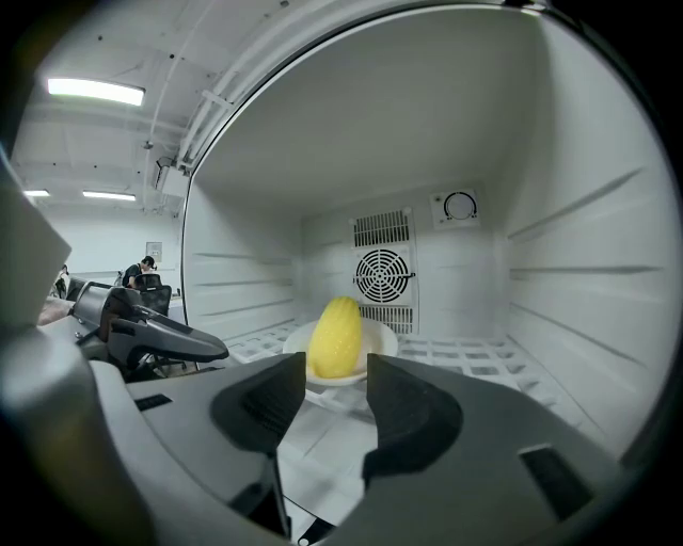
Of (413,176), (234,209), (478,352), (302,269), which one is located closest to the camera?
(478,352)

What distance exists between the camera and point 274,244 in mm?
279

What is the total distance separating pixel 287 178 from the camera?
0.637 feet

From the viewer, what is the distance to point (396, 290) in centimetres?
22.7

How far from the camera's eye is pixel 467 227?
179 mm

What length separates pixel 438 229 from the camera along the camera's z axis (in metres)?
0.20

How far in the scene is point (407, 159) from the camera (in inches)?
6.17

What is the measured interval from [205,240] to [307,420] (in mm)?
330

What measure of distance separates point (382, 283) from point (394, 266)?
3.1 centimetres

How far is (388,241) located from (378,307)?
0.342 ft

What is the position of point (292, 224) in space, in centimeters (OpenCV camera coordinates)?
(-8.9, -9.9, 31.1)

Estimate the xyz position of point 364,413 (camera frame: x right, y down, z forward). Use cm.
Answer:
(1.9, 9.4, 8.8)

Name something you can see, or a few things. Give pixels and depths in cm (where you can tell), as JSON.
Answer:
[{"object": "corn", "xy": [336, 336]}, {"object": "grate", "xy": [469, 357], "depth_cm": 12.7}, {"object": "white plate", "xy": [382, 343]}, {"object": "fan", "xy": [384, 275], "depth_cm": 23.2}, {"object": "fridge", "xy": [576, 266]}]

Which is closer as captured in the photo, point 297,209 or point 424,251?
point 424,251

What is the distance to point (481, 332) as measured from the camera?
0.554ft

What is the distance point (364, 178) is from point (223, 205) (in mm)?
205

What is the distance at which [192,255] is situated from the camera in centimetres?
16.5

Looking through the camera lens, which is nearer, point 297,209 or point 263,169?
point 263,169
